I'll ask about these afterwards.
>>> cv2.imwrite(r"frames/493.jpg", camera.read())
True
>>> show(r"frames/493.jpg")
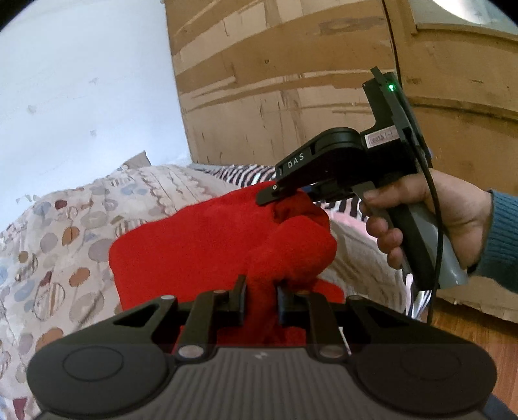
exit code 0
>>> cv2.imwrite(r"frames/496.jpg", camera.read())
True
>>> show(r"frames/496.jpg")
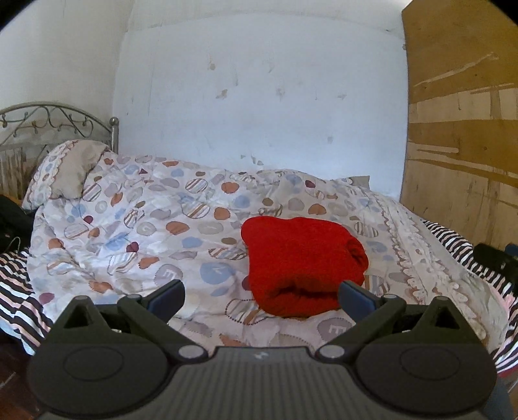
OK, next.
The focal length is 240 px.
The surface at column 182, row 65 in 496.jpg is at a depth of 144 centimeters.
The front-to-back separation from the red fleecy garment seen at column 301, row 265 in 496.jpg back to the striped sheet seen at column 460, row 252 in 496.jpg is 28 centimeters.
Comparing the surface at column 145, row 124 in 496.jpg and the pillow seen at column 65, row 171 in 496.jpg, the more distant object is the surface at column 145, row 124 in 496.jpg.
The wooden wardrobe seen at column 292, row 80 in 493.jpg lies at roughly 76 centimeters from the camera.
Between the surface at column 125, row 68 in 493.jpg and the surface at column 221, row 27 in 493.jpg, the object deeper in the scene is the surface at column 125, row 68 in 493.jpg.
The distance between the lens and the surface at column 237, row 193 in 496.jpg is 75 centimeters.
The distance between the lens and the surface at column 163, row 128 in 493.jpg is 135 centimeters.
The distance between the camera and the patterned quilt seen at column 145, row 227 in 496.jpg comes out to 56 centimeters.
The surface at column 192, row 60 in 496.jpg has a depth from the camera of 142 centimeters.
